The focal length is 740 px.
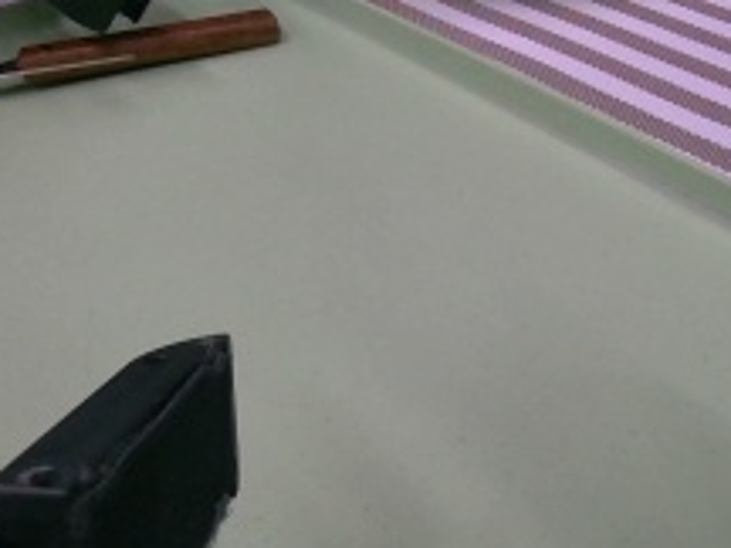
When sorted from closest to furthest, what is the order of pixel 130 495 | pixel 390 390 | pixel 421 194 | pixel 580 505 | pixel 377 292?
pixel 130 495, pixel 580 505, pixel 390 390, pixel 377 292, pixel 421 194

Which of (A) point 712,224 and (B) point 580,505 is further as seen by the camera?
(A) point 712,224

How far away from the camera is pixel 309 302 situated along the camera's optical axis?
0.201 m

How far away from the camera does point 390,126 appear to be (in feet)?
0.852

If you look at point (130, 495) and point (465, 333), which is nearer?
point (130, 495)

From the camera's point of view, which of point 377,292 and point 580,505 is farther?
point 377,292

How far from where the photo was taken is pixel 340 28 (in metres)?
0.318

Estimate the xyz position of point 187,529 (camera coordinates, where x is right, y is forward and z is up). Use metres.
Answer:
(-0.019, 0.081, -0.028)

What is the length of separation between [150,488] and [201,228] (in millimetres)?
164

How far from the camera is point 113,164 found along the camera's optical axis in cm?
26.3

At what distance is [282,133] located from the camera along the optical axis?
0.264 meters

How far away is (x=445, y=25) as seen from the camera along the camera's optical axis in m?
0.317

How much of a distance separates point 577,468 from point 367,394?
0.171 feet

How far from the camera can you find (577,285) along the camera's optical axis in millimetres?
192

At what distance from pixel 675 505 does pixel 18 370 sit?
16.2 cm

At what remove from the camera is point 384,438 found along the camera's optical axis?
0.166m

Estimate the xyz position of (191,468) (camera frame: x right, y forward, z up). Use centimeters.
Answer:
(-1.9, 8.1, -2.1)

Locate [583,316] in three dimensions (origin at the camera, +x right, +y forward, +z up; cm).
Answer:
(5.6, 18.4, -1.1)

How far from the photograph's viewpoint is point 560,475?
15.2 centimetres

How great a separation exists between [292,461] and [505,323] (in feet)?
0.208

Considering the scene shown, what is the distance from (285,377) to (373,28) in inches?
6.91

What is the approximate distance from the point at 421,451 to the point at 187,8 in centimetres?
26.3

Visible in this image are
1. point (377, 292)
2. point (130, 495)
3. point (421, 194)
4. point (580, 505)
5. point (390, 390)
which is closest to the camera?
point (130, 495)
